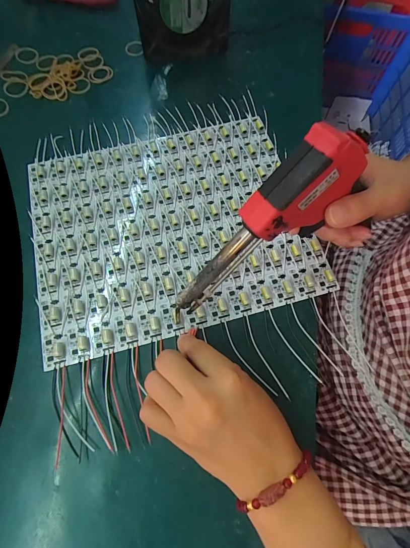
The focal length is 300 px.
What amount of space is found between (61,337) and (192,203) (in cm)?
19.3

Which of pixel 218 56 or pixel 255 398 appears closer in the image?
pixel 255 398

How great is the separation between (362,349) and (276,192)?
20.8 cm

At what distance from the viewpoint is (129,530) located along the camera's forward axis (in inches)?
9.11

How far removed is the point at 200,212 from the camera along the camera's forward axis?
1.098 feet

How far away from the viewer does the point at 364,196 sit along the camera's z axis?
22.3cm

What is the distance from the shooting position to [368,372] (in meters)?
0.30

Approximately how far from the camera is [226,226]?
0.33 metres

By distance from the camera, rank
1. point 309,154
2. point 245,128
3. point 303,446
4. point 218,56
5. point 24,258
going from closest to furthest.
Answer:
1. point 309,154
2. point 303,446
3. point 24,258
4. point 245,128
5. point 218,56

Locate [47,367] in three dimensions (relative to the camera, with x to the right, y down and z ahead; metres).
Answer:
(-0.143, 0.085, 0.274)

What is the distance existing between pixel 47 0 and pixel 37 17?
29 mm

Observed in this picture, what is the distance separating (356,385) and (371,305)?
90mm

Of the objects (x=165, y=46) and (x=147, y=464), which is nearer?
(x=147, y=464)

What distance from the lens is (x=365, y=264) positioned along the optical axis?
365mm

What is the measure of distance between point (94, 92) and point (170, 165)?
0.541ft

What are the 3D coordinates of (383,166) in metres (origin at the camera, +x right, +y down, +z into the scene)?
(0.145, -0.087, 0.245)

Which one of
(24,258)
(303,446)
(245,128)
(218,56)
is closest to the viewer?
(303,446)

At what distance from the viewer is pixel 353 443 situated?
35.2 centimetres

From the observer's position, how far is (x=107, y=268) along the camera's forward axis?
309 millimetres

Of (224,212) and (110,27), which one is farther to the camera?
(110,27)

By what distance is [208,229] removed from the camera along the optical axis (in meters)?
0.33

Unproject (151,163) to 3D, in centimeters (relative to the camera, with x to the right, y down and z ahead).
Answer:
(-6.3, -13.1, 36.0)

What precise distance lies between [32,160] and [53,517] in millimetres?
357
